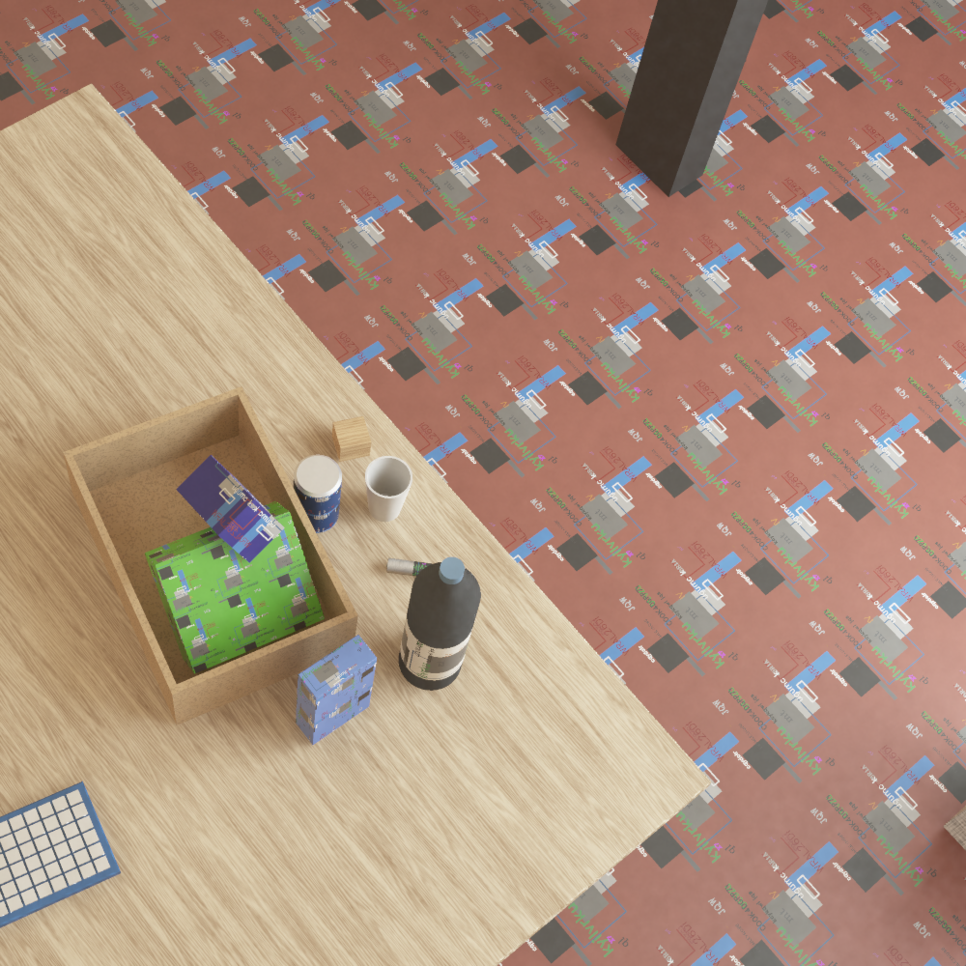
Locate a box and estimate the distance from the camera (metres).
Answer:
(233,593), 2.194 metres

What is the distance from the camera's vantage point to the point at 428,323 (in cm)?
327.7

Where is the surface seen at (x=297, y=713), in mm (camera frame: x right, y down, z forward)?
(-245, 304, 2196)

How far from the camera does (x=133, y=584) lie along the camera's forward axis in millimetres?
2294

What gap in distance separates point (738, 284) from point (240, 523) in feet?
5.18

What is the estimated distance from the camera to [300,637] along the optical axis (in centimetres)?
216.3

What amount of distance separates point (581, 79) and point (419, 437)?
96.6cm

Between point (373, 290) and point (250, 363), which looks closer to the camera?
point (250, 363)

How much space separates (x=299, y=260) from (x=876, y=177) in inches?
49.57

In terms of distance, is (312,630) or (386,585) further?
(386,585)

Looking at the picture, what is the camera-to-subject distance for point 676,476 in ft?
10.45

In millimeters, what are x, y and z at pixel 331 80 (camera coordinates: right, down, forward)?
(-321, -853, 3527)

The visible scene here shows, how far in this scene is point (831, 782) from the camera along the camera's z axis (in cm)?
293.6

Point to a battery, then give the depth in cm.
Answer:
(405, 566), 233.5 cm

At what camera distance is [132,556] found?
2313 mm

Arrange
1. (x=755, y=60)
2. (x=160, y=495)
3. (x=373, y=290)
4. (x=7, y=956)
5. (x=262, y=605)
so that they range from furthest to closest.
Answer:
1. (x=755, y=60)
2. (x=373, y=290)
3. (x=160, y=495)
4. (x=262, y=605)
5. (x=7, y=956)

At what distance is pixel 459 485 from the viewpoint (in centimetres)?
312.1

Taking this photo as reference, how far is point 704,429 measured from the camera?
3.24 m

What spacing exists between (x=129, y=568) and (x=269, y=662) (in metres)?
0.27
